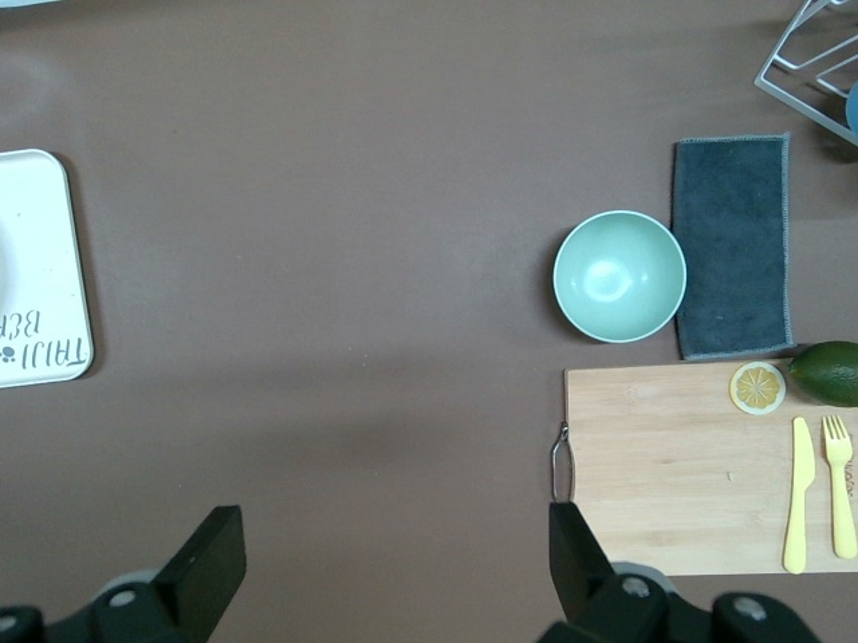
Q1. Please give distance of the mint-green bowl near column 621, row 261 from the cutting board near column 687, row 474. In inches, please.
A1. 9.6

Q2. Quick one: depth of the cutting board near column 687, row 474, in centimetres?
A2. 56.4

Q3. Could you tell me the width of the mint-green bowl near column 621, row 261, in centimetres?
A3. 13.0

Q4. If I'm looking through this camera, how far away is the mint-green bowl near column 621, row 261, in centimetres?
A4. 55.6

